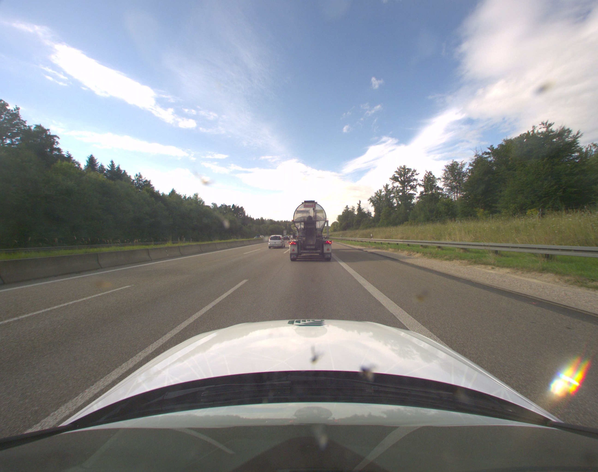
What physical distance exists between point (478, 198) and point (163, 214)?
211ft

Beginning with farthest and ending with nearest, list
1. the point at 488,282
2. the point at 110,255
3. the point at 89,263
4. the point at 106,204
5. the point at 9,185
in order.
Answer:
the point at 106,204 → the point at 9,185 → the point at 110,255 → the point at 89,263 → the point at 488,282

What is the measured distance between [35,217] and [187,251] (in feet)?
81.0

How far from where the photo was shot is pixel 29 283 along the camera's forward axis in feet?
25.8

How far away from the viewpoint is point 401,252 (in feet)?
55.2

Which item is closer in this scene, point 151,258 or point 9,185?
point 151,258

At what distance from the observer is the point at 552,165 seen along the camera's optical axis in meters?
34.1

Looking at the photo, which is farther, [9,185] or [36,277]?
[9,185]

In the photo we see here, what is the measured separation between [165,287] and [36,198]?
36.4 m

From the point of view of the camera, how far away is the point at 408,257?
13630 mm

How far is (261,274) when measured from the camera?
8.73 metres

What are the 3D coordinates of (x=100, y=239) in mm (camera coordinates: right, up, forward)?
(-30358, -687, 33483)

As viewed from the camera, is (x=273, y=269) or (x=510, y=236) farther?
(x=510, y=236)

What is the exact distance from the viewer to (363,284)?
6665 mm

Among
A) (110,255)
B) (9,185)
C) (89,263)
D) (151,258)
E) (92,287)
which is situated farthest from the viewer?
(9,185)

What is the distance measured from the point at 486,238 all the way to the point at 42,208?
46.0 meters

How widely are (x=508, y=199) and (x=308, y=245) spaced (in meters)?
41.3

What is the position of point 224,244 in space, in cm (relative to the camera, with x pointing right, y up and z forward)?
(-977, -124, 2777)

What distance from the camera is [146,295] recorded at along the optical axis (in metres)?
5.94

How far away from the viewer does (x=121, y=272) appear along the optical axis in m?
9.89

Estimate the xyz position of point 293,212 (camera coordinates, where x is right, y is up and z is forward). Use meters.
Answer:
(-0.59, 1.27, 13.16)

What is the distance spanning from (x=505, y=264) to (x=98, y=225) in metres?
45.5

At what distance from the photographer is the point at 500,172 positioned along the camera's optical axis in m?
46.7
